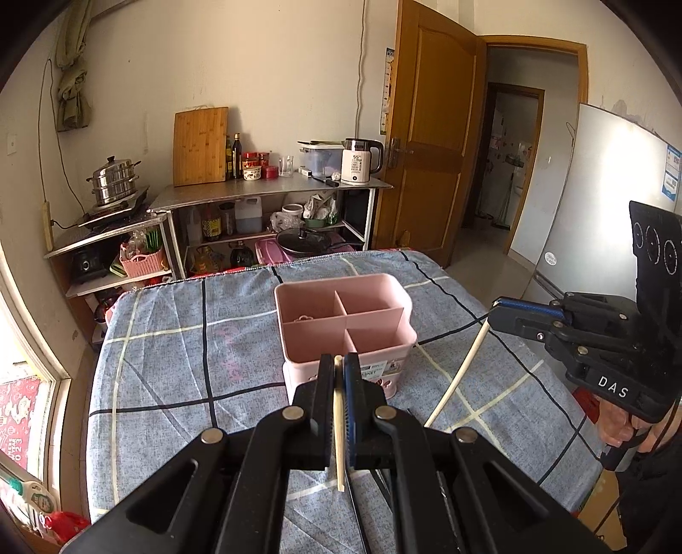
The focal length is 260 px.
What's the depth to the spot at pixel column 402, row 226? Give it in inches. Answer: 64.3 inches
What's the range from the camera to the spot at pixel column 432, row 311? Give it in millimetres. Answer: 490 millimetres
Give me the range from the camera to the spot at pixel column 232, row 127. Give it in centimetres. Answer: 117.6 centimetres
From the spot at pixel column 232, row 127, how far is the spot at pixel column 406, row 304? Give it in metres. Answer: 1.451 metres
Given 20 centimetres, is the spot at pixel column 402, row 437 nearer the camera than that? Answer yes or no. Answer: yes
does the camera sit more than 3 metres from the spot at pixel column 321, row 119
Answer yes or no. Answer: no
